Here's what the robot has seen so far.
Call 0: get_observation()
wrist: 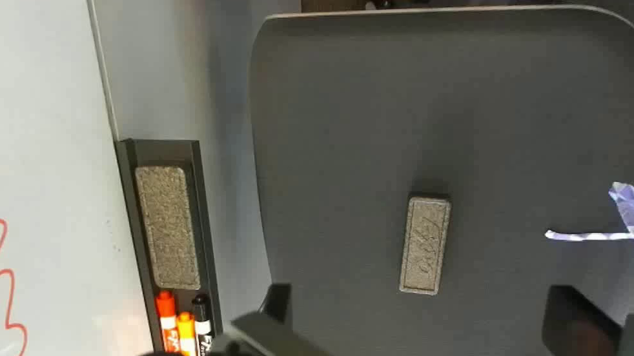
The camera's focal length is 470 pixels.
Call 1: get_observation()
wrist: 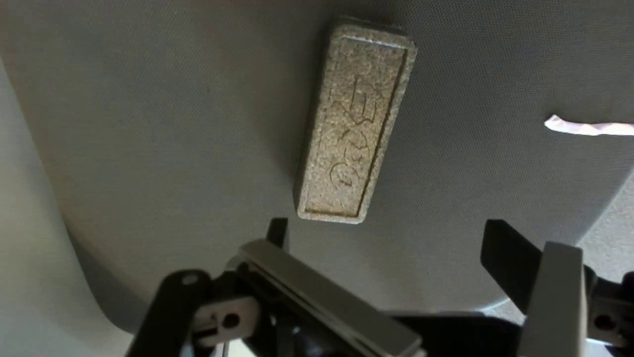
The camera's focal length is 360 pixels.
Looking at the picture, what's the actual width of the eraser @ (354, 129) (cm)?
4.9 centimeters
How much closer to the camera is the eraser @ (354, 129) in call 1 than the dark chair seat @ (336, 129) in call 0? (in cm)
35.4 centimeters
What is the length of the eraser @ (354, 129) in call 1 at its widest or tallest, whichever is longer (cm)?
12.7 centimeters
